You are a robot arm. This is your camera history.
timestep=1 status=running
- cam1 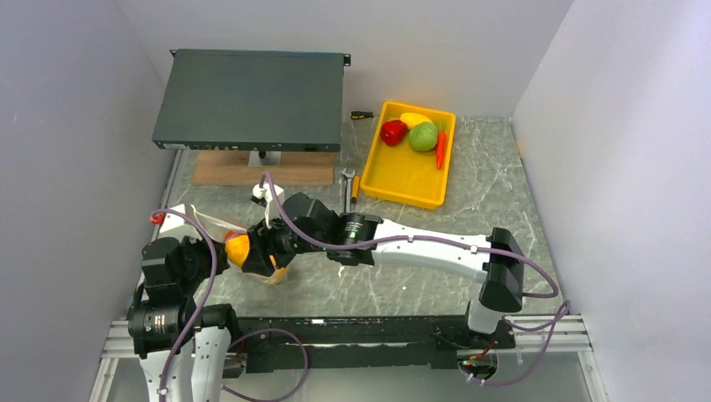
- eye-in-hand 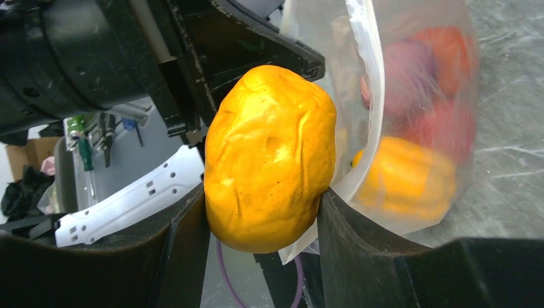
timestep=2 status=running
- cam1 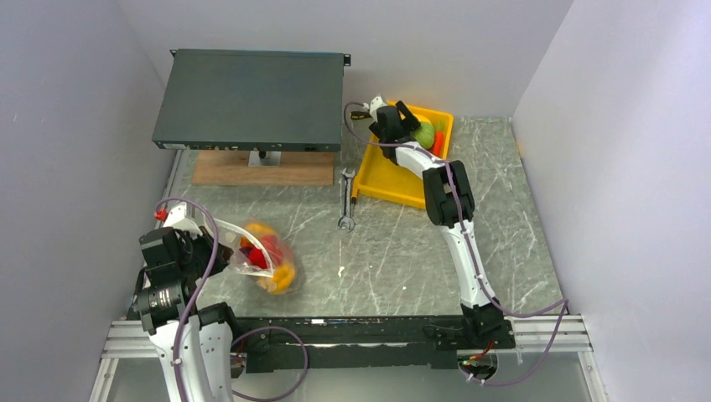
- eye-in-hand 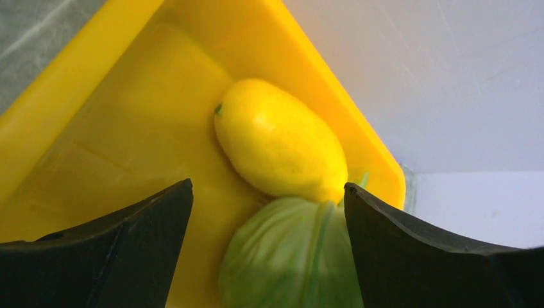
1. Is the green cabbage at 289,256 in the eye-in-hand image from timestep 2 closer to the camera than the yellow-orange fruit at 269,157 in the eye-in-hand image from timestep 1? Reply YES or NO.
NO
